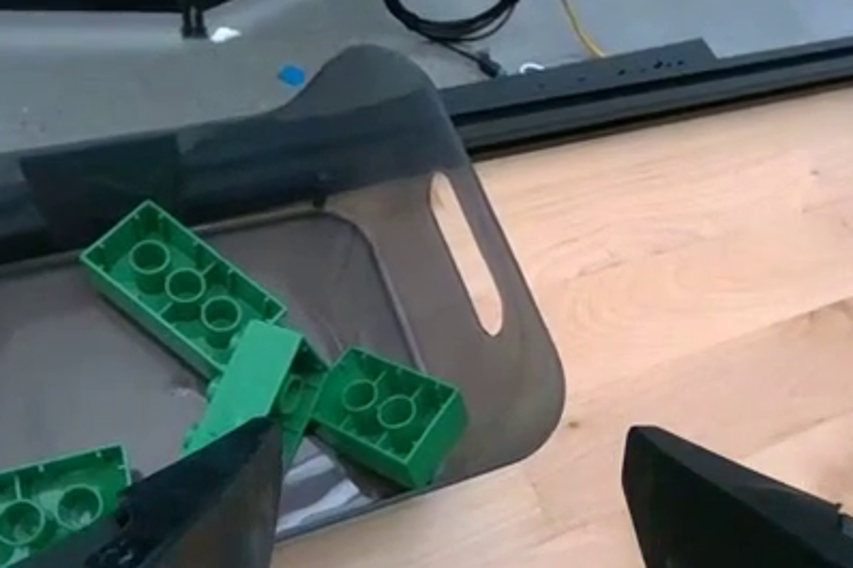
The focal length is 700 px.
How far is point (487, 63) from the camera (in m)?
1.452
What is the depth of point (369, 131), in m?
0.246
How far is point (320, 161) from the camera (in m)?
0.262
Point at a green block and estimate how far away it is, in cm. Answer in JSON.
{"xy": [163, 275], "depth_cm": 23.8}
